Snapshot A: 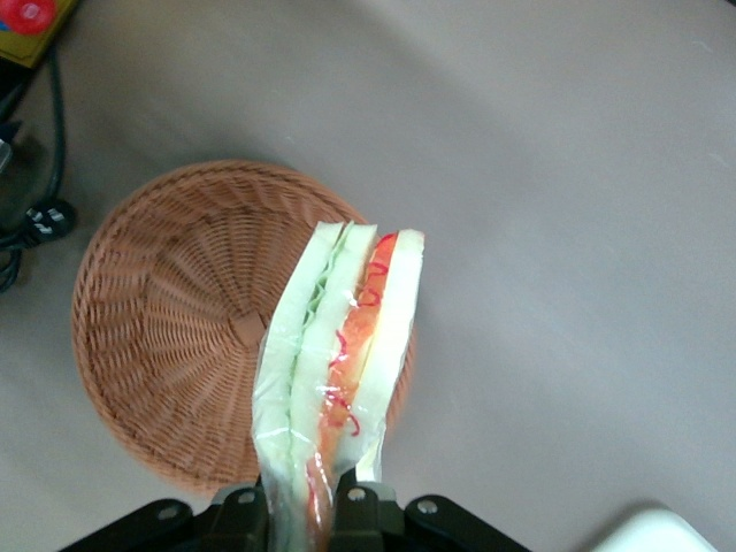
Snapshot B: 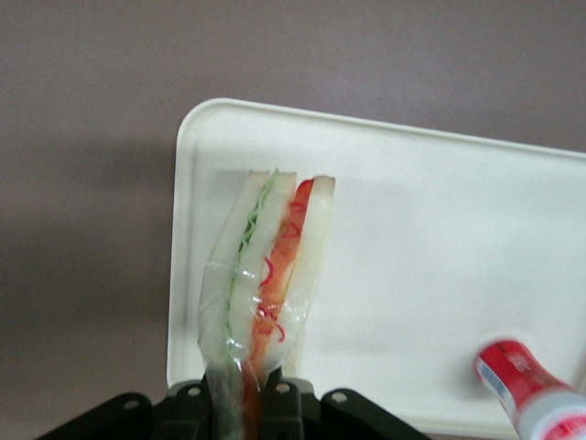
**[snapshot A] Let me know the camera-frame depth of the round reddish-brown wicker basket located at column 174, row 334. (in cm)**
39.4 centimeters

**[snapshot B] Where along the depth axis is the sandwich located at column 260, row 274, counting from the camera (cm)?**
14.0 centimeters

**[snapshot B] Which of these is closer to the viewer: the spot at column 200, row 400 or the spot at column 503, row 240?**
the spot at column 200, row 400

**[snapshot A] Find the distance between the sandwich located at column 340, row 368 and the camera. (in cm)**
13.8 centimeters

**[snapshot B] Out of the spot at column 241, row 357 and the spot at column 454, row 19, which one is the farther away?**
the spot at column 454, row 19

